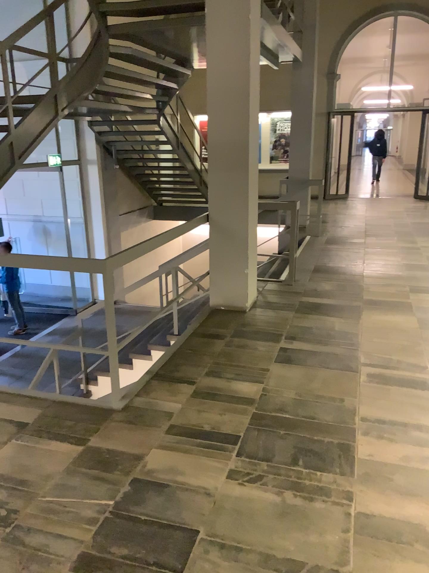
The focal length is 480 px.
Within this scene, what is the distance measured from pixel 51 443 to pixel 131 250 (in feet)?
3.87

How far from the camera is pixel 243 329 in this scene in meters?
3.96

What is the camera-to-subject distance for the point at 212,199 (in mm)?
4184

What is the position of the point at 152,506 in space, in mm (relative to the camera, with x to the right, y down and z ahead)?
(-265, 968, 2041)

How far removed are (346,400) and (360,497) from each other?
2.69ft

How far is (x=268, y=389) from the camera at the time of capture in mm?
3006

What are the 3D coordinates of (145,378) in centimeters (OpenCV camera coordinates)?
(-44, 63, 306)

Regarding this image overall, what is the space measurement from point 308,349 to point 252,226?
1321 millimetres

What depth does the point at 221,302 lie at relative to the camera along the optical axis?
4.42m

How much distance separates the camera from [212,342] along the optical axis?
12.2 feet

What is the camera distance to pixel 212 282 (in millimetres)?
4395

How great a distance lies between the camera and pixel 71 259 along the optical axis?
9.07ft

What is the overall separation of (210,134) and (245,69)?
60 centimetres

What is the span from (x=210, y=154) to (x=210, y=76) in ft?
2.03

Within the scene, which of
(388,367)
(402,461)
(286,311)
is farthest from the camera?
(286,311)

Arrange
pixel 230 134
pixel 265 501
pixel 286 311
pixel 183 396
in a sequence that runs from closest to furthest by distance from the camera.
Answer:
1. pixel 265 501
2. pixel 183 396
3. pixel 230 134
4. pixel 286 311

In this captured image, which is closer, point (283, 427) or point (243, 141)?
point (283, 427)

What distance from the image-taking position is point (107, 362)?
300 cm

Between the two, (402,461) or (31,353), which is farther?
(31,353)

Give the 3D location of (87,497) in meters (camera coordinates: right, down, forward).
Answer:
(-0.56, 0.96, 2.10)

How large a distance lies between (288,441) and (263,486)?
38cm

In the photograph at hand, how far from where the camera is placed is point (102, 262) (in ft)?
8.95

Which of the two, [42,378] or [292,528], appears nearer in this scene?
[292,528]
